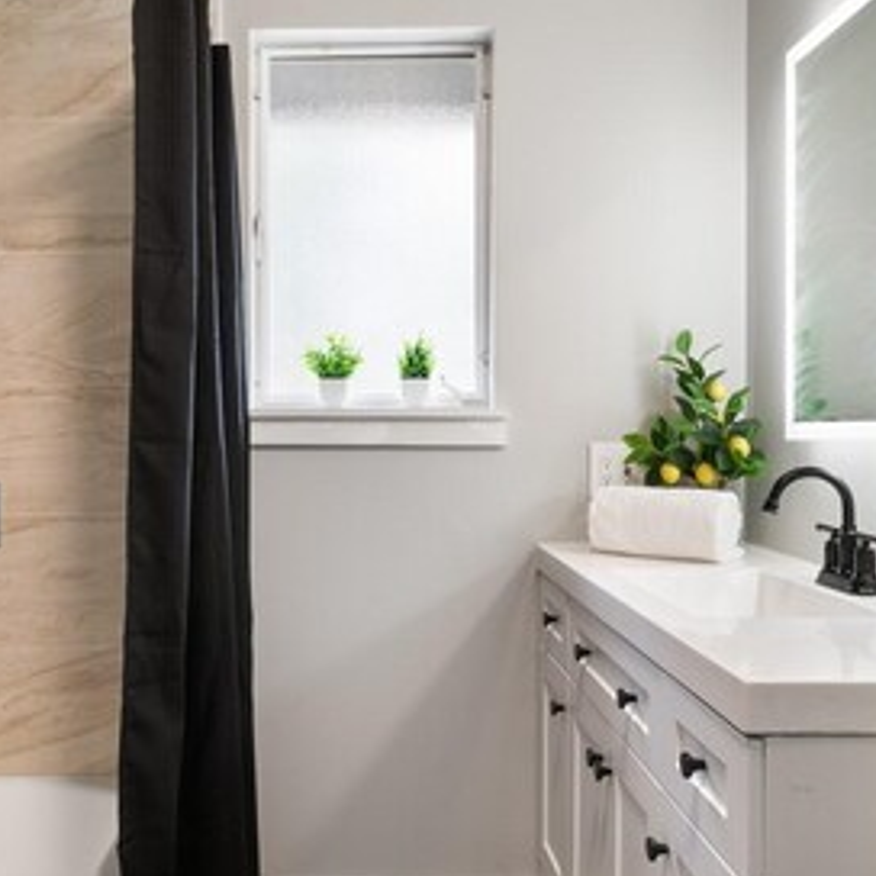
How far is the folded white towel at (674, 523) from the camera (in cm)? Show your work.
Edges: (586, 516), (742, 527)
Actual span ≈ 32.4 cm
Span in the image = √((742 - 586)² + (527 - 516)²) = 156 px
Focal length ≈ 1000 px
Depth = focal length · actual span / span in the image = 1000 · 32.4 / 156 = 207.7 cm
